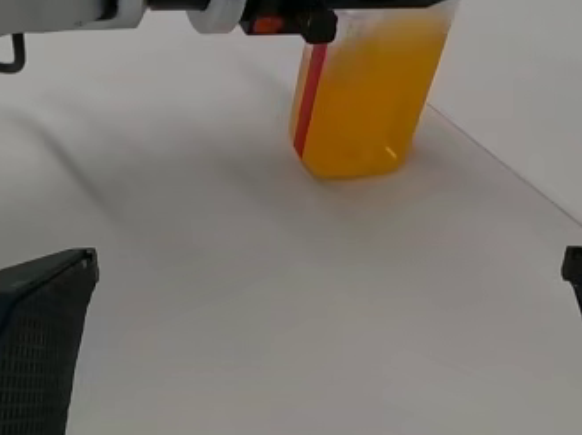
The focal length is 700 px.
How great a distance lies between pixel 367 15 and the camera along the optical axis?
11.17 inches

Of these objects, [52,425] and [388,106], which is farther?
[388,106]

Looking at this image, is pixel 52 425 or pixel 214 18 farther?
pixel 214 18

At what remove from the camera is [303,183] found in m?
0.337

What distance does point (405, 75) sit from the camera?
309mm

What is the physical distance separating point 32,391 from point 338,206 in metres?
0.257

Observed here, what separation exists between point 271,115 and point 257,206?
77mm

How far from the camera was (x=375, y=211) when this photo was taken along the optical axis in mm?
326

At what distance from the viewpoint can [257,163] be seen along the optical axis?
0.344 m

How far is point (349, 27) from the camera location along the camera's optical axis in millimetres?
287

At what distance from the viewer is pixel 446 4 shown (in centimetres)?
29.6

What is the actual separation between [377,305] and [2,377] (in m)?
0.221

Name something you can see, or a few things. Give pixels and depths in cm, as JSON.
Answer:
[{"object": "orange drink", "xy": [368, 98], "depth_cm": 31.2}]

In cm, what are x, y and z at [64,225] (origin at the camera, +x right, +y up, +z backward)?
(-9.6, -0.3, -29.3)

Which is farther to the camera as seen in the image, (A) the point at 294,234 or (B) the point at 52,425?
(A) the point at 294,234

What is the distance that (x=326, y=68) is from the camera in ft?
0.988

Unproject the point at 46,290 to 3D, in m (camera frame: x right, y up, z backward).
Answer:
(-0.029, -0.009, -0.081)

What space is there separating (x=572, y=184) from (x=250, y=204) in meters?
0.168
